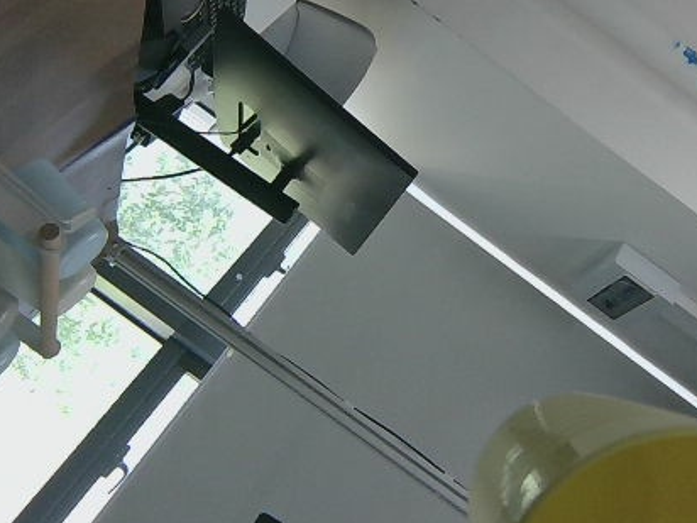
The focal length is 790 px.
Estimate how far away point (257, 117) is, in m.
1.135
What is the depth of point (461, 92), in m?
2.504
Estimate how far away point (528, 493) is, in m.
0.197
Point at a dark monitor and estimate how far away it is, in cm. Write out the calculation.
Position in the image: (310, 146)
Edges: (212, 65), (384, 213)
Apparent size = sqrt((384 - 212)^2 + (213 - 65)^2) = 227 px
Physical size: about 31.6 cm
Distance = focal length * physical size / apparent size = 790 * 31.6 / 227 = 110.0 cm
